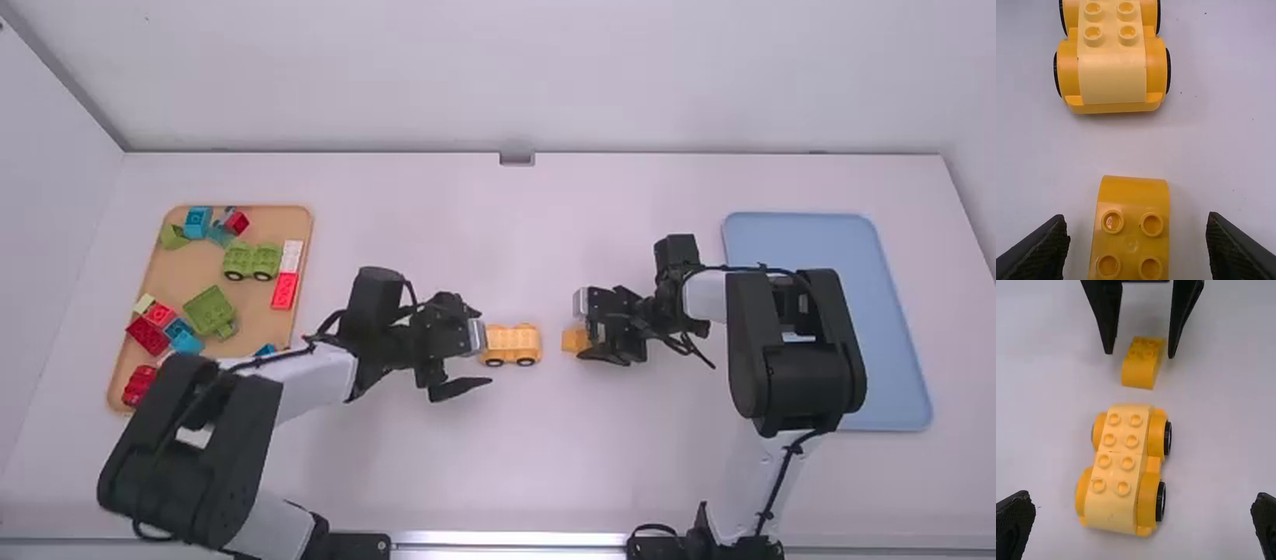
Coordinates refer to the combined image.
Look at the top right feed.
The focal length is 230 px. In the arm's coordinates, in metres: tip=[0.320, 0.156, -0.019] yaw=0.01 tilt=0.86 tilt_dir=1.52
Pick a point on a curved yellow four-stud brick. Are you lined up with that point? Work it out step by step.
Curved yellow four-stud brick: pixel (1130, 244)
Where the gripper would land if lowered vertically: (1136, 226)
Gap right in the picture ≈ -0.002 m
Gap up in the picture ≈ -0.007 m
Picture right, in the arm's axes = (cos(yaw), sin(yaw)) = (cos(0.01), sin(0.01)) = (1.000, 0.010)
Picture up, in the arm's axes = (-sin(yaw), cos(yaw)) = (-0.010, 1.000)
Move = gap right · picture right + gap up · picture up = -0.002 · (1.000, 0.010) + (-0.007) · (-0.010, 1.000) = (-0.002, -0.007) m
Target = tip + move = (0.320, 0.156) + (-0.002, -0.007) = (0.318, 0.149) m
Distance to move = √((-0.002)² + (-0.007)²) = 0.007 m
Lined up (within 0.02 m)? 0.007 < 0.02, so yes
